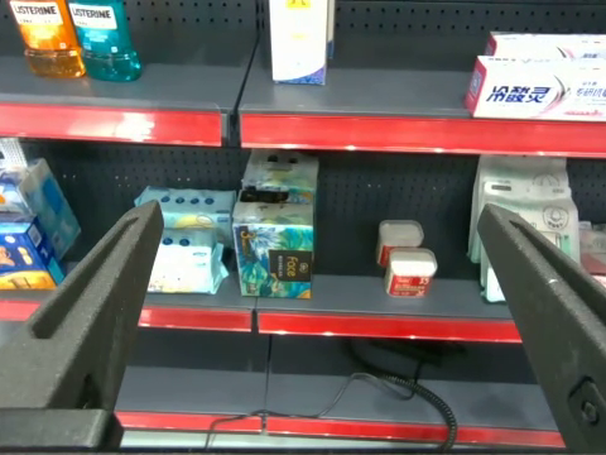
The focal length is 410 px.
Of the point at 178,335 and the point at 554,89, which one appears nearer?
the point at 554,89

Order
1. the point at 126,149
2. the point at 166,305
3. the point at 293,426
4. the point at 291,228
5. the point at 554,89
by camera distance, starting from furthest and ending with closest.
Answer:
the point at 293,426, the point at 126,149, the point at 166,305, the point at 291,228, the point at 554,89

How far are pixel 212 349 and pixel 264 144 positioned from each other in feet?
2.408

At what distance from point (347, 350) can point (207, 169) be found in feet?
1.939

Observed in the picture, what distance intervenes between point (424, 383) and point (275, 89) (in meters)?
0.842

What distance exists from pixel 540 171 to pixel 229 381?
2.798 ft

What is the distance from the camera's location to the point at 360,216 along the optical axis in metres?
0.961

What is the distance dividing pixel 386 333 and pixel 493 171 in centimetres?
39.9

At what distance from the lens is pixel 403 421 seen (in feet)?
3.221

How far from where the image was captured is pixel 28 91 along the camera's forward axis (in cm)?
50.3

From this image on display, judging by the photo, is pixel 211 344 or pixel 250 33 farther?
pixel 211 344

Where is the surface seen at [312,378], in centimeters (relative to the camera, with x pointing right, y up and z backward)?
(2.5, -38.2, -103.4)

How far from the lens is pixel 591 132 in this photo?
1.632 feet

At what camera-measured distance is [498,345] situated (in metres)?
1.128

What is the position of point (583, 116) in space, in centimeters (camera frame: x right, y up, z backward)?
(33.3, 13.1, -49.4)

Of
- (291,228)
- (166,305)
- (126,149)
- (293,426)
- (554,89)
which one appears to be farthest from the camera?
(293,426)

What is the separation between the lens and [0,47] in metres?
0.624

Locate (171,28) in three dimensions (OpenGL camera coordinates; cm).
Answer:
(-22.3, 33.7, -69.4)

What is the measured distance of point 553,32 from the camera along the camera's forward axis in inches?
27.81

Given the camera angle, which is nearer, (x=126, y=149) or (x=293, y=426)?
(x=126, y=149)

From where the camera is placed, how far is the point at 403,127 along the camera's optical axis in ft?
1.628

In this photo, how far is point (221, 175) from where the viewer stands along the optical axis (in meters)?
0.903

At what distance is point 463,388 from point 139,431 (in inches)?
32.48
